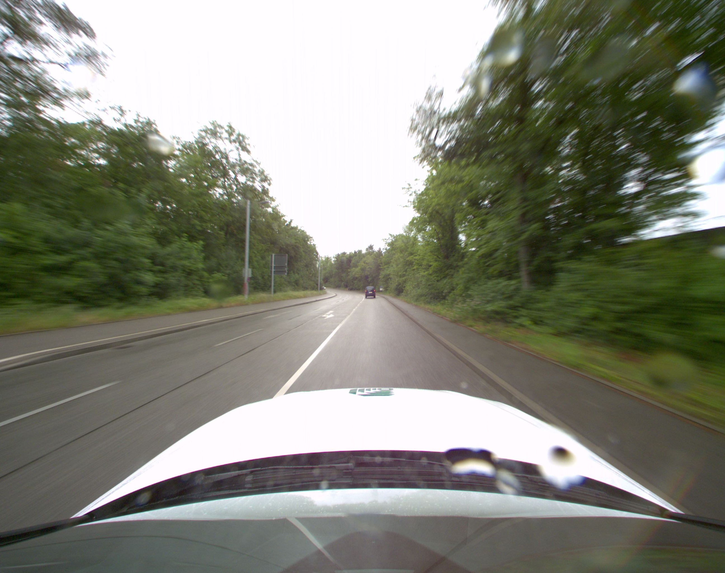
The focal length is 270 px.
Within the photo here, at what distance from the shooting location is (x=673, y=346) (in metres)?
4.33

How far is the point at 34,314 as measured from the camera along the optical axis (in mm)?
8460

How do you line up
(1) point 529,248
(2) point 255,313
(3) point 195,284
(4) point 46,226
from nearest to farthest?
(1) point 529,248, (4) point 46,226, (2) point 255,313, (3) point 195,284

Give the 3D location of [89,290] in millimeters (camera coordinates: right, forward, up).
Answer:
(-11418, 11132, -216)

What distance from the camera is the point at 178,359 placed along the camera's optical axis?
19.3 ft

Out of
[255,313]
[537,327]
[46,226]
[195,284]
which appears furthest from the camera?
[195,284]

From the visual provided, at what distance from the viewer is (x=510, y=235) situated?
8455 millimetres

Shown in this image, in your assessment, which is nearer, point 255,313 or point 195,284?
point 255,313

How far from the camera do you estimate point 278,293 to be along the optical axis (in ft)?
107

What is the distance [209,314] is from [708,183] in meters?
19.2

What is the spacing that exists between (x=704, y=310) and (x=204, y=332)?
12.6m

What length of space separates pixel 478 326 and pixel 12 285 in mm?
15971

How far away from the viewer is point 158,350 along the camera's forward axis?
21.8 feet

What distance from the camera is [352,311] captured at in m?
18.3

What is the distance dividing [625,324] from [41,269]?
1806 centimetres

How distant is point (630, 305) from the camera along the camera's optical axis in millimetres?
4990

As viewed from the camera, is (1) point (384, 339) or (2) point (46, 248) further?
(2) point (46, 248)

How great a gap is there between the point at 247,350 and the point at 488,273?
13101 millimetres

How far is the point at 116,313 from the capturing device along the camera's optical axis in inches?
449

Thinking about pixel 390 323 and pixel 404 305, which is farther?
pixel 404 305

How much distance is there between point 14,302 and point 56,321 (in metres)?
1.79

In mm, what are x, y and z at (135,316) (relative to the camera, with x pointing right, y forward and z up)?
(-10212, 11951, -1355)

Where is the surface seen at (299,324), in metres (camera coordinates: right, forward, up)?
(-2.94, 11.69, -1.67)
